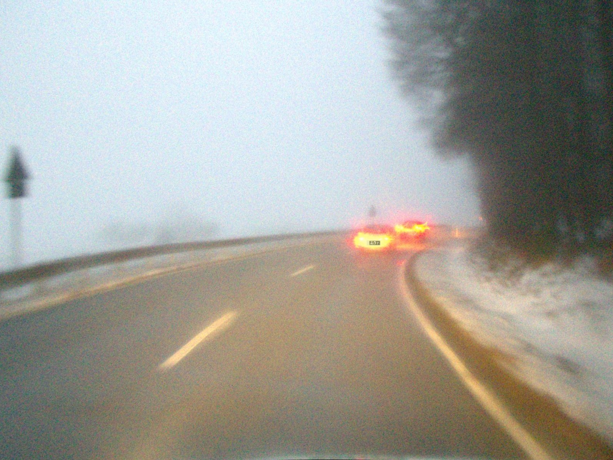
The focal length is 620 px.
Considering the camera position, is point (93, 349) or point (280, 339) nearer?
point (93, 349)

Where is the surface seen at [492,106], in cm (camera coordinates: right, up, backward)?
(751, 475, -2474)

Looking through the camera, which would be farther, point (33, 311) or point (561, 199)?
point (561, 199)

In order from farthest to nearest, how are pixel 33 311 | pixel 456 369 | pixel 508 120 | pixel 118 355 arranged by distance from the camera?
1. pixel 508 120
2. pixel 33 311
3. pixel 118 355
4. pixel 456 369

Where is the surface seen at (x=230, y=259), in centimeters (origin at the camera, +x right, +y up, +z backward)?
(-295, -108, -2416)

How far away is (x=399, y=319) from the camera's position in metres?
10.3

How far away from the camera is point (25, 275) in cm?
1152

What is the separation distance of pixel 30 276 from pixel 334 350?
6.83 meters

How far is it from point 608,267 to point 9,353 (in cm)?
1218

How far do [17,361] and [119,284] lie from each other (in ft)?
25.2

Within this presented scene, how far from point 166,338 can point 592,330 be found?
6.53 m

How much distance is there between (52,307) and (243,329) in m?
3.97

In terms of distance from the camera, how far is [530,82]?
23647 millimetres

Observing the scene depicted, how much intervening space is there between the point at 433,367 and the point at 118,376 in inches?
132

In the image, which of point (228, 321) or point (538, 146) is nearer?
point (228, 321)

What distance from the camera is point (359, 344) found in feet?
26.3

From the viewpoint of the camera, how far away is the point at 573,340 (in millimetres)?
9197

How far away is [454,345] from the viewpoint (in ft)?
26.4

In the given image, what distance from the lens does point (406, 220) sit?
138 ft

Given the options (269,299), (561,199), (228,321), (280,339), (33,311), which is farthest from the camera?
(561,199)

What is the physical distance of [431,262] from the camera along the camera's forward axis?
2429 cm

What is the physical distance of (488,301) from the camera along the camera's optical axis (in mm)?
13929

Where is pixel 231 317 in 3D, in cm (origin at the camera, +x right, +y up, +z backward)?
(-121, -135, -1009)
